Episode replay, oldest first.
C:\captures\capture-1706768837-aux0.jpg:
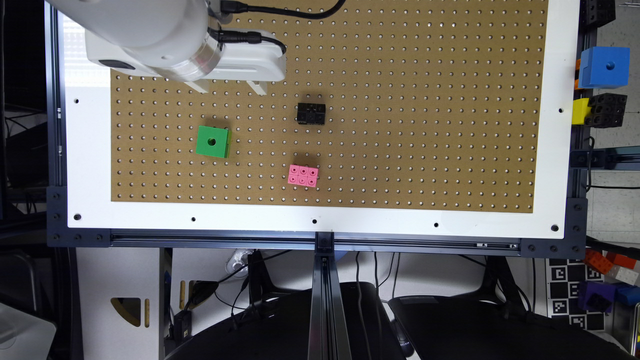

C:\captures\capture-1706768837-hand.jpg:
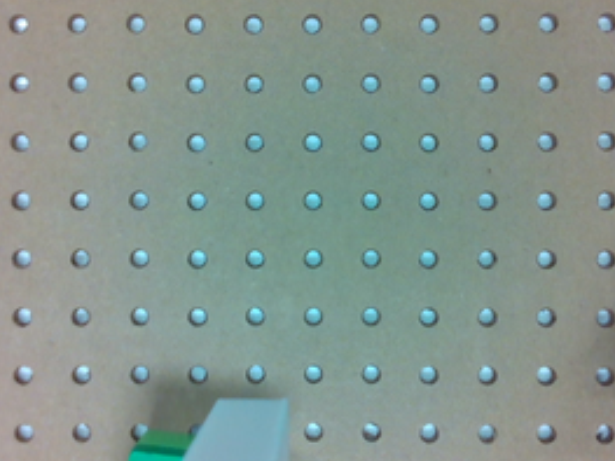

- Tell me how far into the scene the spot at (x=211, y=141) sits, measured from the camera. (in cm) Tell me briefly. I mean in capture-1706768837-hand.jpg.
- The spot at (x=211, y=141) sits 31.3 cm from the camera.
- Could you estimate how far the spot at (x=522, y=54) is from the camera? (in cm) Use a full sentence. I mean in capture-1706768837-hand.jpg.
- The z-distance from the camera to the spot at (x=522, y=54) is 30.9 cm.
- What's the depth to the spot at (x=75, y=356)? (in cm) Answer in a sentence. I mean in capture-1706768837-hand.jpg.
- The camera's distance to the spot at (x=75, y=356) comes out to 31.6 cm.
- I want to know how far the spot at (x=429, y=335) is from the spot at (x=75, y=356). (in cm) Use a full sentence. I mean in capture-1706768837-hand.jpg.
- The segment joining the spot at (x=429, y=335) and the spot at (x=75, y=356) has a length of 15.4 cm.
